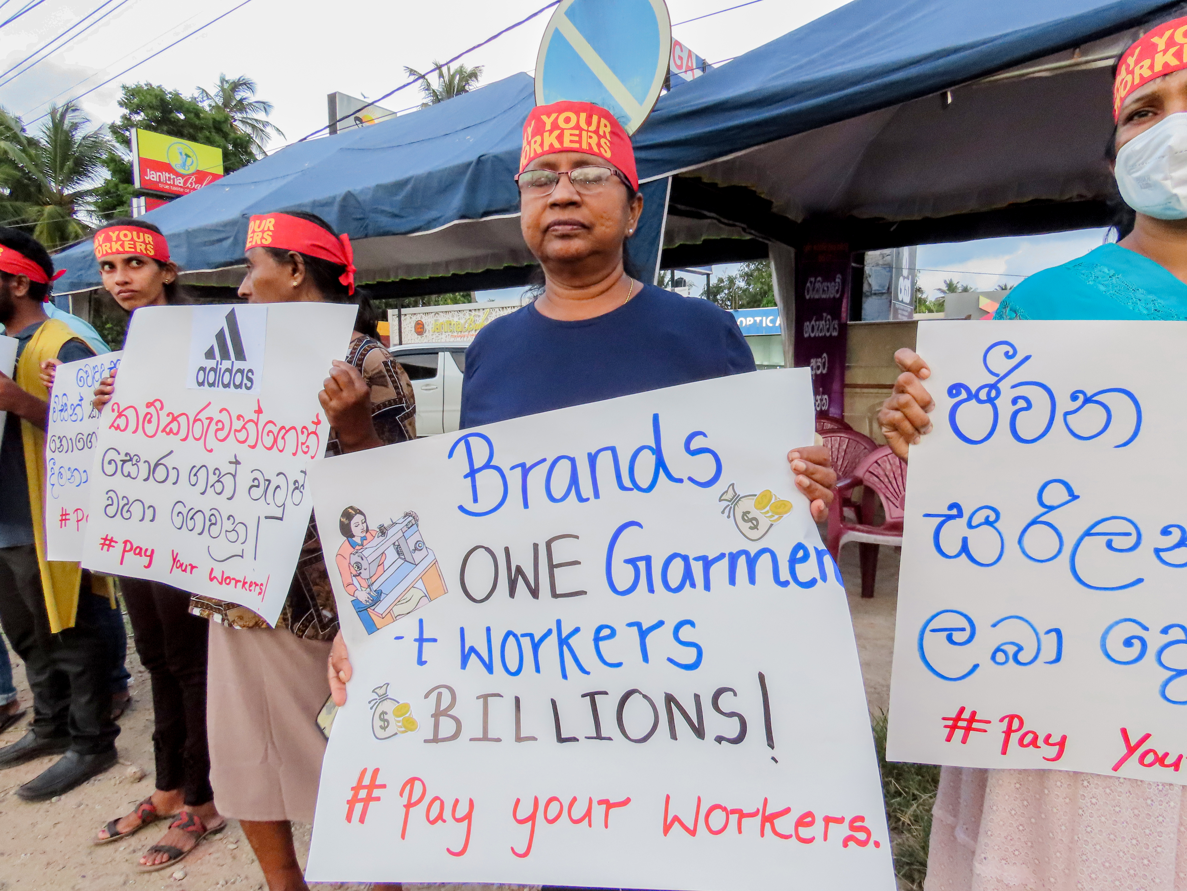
<question>Give the true size of the black shoe located at (66,775) along its longest axis.
(A) 39 cm (B) 28 cm (C) 56 cm</question>
<answer>(B) 28 cm</answer>
<question>Width of the black shoe located at (66,775) please.
(A) 3 cm (B) 9 cm (C) 5 cm (D) 15 cm</question>
<answer>(B) 9 cm</answer>
<question>Judging by the image, how wide do you think the large white placard located at (214,448) is?
(A) 50 cm (B) 96 cm (C) 27 cm</question>
<answer>(A) 50 cm</answer>
<question>Give the 3D distance separating the black trousers located at (175,683) and the large white placard located at (214,448).
(A) 207 cm (B) 67 cm (C) 98 cm (D) 142 cm</question>
<answer>(B) 67 cm</answer>
<question>The eyeglasses — real length?
(A) 16 cm (B) 9 cm</question>
<answer>(A) 16 cm</answer>
<question>How much distance separates the camera from the black trousers located at (175,683)?
(A) 89 cm (B) 173 cm</question>
<answer>(B) 173 cm</answer>
